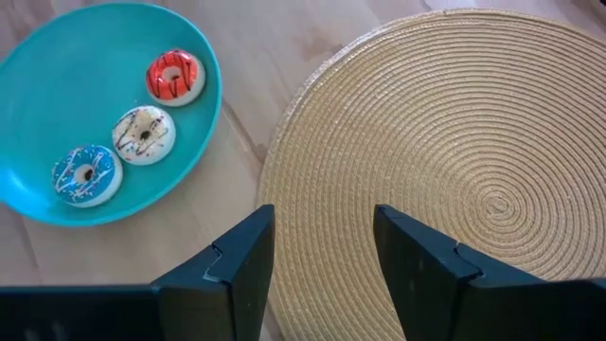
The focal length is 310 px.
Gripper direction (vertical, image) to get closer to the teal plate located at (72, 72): up.
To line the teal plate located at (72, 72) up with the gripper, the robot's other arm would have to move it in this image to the right.
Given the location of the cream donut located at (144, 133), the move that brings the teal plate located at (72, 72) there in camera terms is 8.3 centimetres right, 5.9 centimetres down and 3.5 centimetres back.
